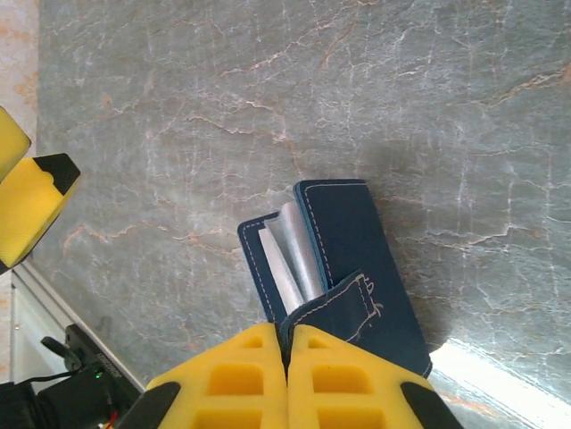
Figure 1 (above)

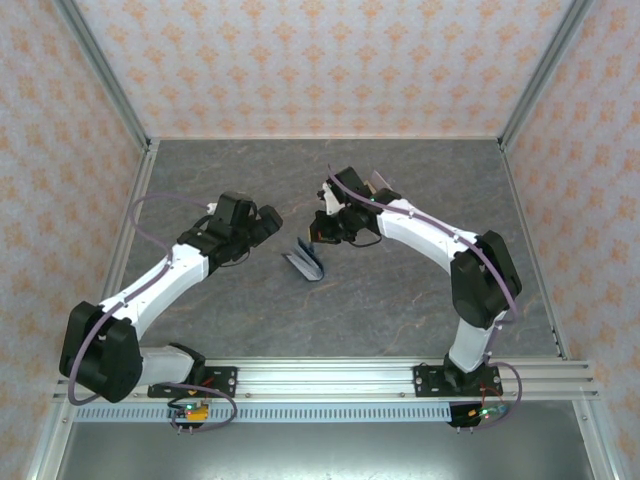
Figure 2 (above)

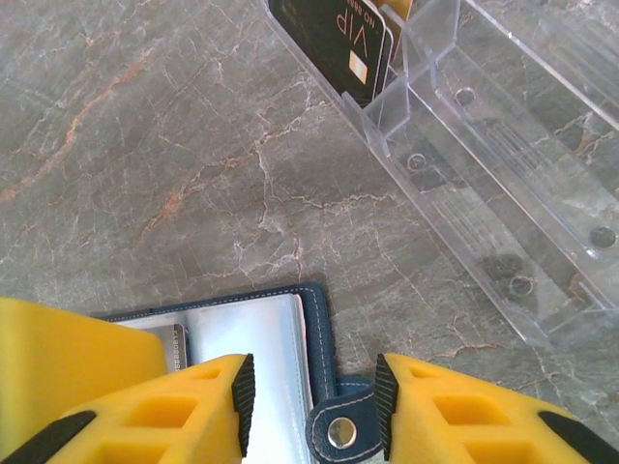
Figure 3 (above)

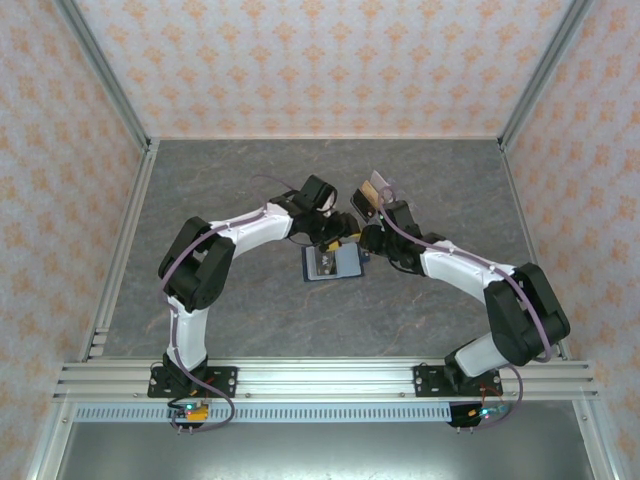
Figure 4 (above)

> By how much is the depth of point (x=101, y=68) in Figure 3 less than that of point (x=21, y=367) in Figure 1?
0.349 meters.
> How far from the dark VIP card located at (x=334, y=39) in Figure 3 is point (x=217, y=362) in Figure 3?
0.123 meters.
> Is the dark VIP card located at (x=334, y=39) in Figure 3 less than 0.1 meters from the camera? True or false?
False.
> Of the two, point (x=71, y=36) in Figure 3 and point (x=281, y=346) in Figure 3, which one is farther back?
Point (x=71, y=36) in Figure 3.
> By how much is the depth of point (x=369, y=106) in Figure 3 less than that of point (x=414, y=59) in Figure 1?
0.036 meters.
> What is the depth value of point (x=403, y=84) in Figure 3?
0.141 meters.
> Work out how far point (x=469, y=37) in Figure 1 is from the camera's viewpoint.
0.164 meters.
